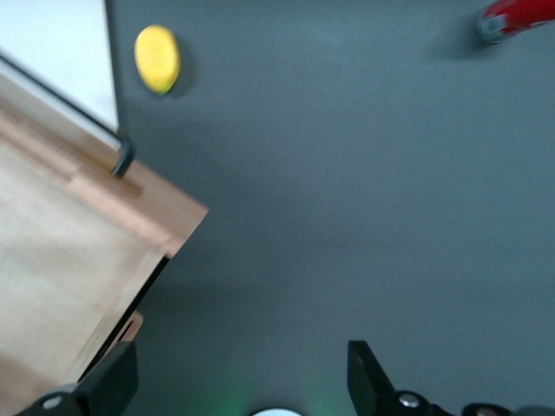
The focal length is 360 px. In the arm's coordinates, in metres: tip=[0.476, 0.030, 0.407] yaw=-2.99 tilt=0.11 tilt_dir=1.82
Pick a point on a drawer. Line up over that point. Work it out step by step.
Drawer: at (42, 270)
Spot straight below the gripper: (252, 194)
Gap right in the image ~ -0.180 m
Gap up in the image ~ -0.021 m
Image right, in the arm's axes = (cos(yaw), sin(yaw)) = (cos(-2.99), sin(-2.99)) = (-0.989, -0.151)
Image up, in the arm's axes = (-sin(yaw), cos(yaw)) = (0.151, -0.989)
Move = gap right * image right + gap up * image up = -0.180 * (-0.989, -0.151) + (-0.021) * (0.151, -0.989) = (0.175, 0.048) m
New position = tip + move = (0.476, 0.030) + (0.175, 0.048) = (0.651, 0.078) m
Distance to move = sqrt(0.175**2 + 0.048**2) = 0.181 m
Lined up before the move (within 0.02 m)? 0.181 >= 0.02, so no
